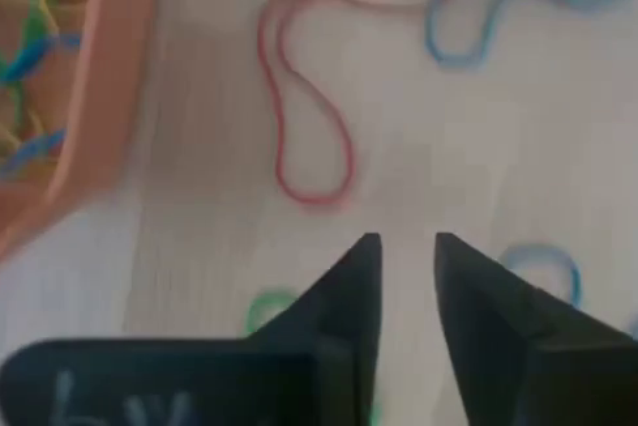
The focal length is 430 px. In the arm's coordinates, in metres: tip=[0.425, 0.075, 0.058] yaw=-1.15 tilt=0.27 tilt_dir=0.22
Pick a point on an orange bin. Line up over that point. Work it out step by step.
Orange bin: at (98, 92)
Where the gripper would land: (377, 220)
Gap right in the image: about -0.085 m
Gap up in the image: about 0.046 m
Image right, in the arm's axes = (cos(yaw), sin(yaw)) = (cos(-1.15), sin(-1.15)) = (0.408, -0.913)
Image up, in the arm's axes = (-sin(yaw), cos(yaw)) = (0.913, 0.408)
Move = gap right * image right + gap up * image up = -0.085 * (0.408, -0.913) + 0.046 * (0.913, 0.408) = (0.007, 0.096) m
Target = tip + move = (0.425, 0.075) + (0.007, 0.096) = (0.432, 0.171) m
Length of the move = sqrt(0.007^2 + 0.096^2) = 0.096 m
Lined up already (within 0.02 m)? 0.096 >= 0.02, so no
